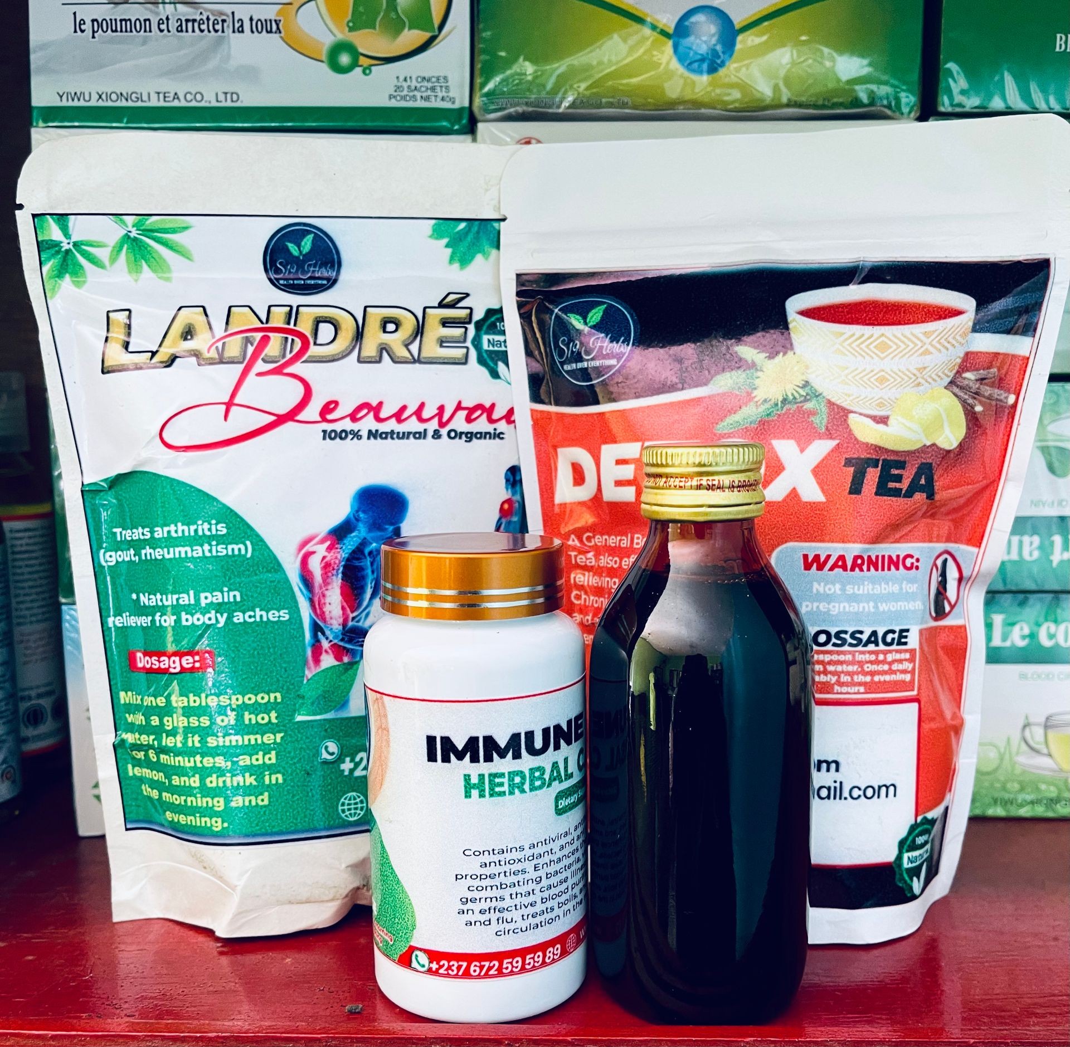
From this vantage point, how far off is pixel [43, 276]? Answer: Approximately 37.8 centimetres.
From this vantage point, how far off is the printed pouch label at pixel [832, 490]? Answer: Approximately 36.1 centimetres.
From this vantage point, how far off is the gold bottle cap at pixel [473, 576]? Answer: Approximately 31.7 centimetres.
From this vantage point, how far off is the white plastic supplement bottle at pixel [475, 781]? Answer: Approximately 32.2 centimetres.
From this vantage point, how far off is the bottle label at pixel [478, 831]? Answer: Approximately 32.4 centimetres.
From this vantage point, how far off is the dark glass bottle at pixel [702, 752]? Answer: Approximately 31.9 centimetres.
